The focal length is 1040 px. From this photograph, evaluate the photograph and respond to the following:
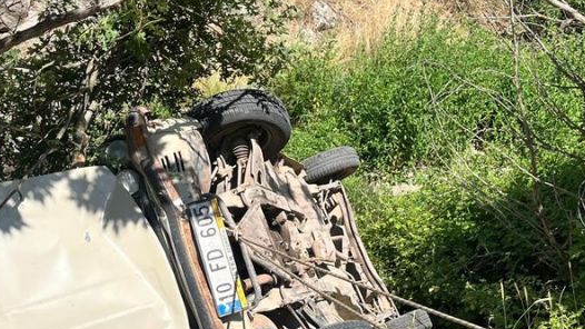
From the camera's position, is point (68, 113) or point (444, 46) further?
point (444, 46)

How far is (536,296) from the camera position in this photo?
21.4 ft

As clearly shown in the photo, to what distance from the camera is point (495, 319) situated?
649cm

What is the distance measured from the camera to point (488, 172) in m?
7.95

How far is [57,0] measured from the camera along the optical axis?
7.19 metres

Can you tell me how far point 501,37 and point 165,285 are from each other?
5716 mm

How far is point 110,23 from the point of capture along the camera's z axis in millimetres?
6684

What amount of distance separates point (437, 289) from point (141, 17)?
2577 mm

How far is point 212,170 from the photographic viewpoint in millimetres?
5959

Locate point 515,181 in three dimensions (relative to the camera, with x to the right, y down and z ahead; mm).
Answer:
(1599, 127, 7503)

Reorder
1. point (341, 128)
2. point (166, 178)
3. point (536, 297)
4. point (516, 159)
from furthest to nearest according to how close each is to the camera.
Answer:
point (341, 128)
point (516, 159)
point (536, 297)
point (166, 178)

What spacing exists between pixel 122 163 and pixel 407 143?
4.58 metres

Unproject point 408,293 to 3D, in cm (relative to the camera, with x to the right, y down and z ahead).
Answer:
(80, 89, 711)

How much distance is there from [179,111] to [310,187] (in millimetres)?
1575

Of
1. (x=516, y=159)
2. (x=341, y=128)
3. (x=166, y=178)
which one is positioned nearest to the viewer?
(x=166, y=178)

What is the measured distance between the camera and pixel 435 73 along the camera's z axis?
1027 centimetres

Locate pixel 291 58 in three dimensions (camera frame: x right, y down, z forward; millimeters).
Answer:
(-5, -878, 8804)

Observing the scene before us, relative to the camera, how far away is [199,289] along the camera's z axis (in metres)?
5.12

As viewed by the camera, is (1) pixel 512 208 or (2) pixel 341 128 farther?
(2) pixel 341 128

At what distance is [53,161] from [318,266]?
2324 mm

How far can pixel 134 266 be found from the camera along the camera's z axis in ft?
16.7

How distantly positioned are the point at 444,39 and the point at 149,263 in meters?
6.64

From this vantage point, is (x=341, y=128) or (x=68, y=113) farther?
(x=341, y=128)
